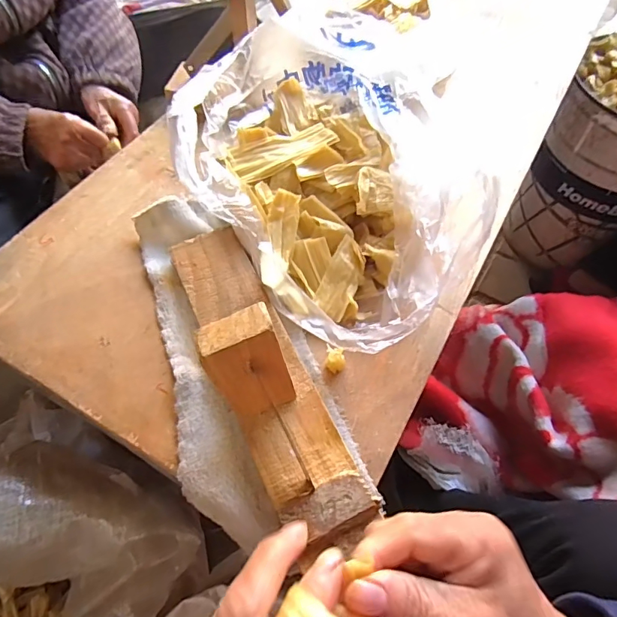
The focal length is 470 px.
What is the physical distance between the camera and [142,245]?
431 millimetres

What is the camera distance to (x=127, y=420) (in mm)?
347

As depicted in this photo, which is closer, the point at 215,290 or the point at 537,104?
the point at 215,290

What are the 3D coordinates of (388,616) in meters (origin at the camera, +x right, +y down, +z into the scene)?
(0.035, 0.135, 0.205)

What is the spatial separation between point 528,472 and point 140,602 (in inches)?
21.41

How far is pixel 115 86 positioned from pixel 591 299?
780 millimetres

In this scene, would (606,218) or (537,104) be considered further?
(606,218)

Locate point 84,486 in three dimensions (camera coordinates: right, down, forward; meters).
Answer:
(-0.189, 0.150, 0.394)

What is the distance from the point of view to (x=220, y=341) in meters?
0.245

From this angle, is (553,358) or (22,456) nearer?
(22,456)

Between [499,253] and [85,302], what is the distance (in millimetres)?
890

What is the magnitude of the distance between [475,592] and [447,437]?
0.487 metres

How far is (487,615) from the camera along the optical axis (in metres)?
0.205

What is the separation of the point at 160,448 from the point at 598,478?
551mm

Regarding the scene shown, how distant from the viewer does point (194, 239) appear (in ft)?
1.340

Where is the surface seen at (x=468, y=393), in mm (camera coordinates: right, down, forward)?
(262, 140, 765)

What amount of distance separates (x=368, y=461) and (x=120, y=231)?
0.311m

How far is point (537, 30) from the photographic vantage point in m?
0.653

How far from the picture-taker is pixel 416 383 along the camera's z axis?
14.26 inches

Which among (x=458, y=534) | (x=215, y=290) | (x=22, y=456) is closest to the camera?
(x=458, y=534)

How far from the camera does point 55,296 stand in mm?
408

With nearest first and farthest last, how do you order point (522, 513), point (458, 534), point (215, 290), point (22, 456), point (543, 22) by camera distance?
point (458, 534) < point (215, 290) < point (22, 456) < point (522, 513) < point (543, 22)

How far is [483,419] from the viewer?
28.71 inches
